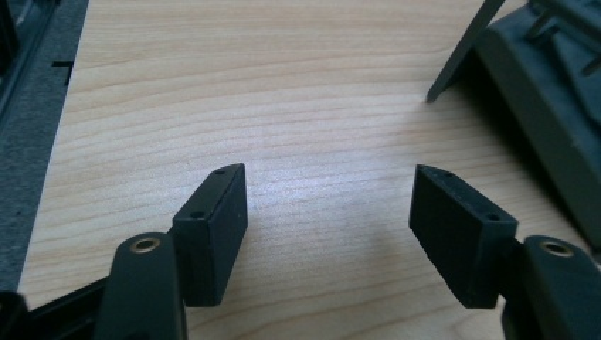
Question: Checking: how far is the point at (71, 282) from the point at (189, 274)?
A) 3 cm
B) 6 cm
C) 4 cm
D) 10 cm
Answer: B

Question: Report the depth value at the point at (95, 143).
A) 13 cm
B) 9 cm
Answer: A

Question: what is distance of the point at (29, 54) to the camera
A) 50 cm
B) 336 cm
C) 94 cm
D) 178 cm
Answer: C

Question: Which is nearest the camera out of the point at (57, 271) and the point at (189, 274)?
A) the point at (189, 274)
B) the point at (57, 271)
Answer: A

Question: Does the gap between the lens and the point at (471, 31) exceed 5 cm?
A) No
B) Yes
Answer: B

